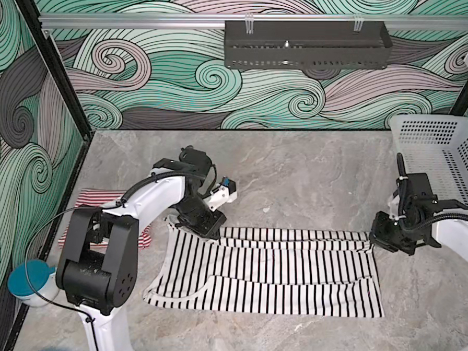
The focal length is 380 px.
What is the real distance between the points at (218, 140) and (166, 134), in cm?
17.1
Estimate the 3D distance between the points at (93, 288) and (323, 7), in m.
0.822
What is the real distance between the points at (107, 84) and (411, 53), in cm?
89.5
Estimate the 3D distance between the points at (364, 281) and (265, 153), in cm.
47.3
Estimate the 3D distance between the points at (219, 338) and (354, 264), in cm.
36.7
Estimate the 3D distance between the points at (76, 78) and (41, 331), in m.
0.691
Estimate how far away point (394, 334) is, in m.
0.837
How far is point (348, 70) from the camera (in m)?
1.107
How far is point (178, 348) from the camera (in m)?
0.819
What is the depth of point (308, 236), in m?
0.977
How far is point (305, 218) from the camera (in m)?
1.031
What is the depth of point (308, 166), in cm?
114.2
